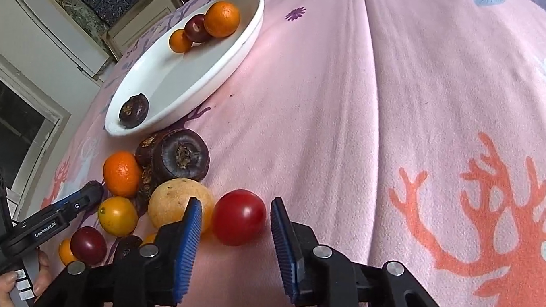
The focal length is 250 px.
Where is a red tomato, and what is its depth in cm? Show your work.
Location: (240, 212)
Endpoints: (217, 238), (258, 197)
Span in the image = √((258 - 217)² + (238 - 197)²) = 58 px
True span ≈ 3.0 cm
Distance = focal length · true span / span in the image = 250 · 3.0 / 58 = 12.9 cm
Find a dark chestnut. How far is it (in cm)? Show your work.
Location: (180, 155)
Endpoints: (152, 156), (208, 154)
Span in the image = √((208 - 152)² + (156 - 154)²) = 56 px
True span ≈ 4.1 cm
Distance = focal length · true span / span in the image = 250 · 4.1 / 56 = 18.3 cm
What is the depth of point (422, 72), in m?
0.12
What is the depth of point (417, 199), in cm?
8.8
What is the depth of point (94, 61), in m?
1.36
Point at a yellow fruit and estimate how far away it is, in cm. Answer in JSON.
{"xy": [117, 213], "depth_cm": 18.3}
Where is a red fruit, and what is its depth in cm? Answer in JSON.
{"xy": [88, 246], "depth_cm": 18.4}
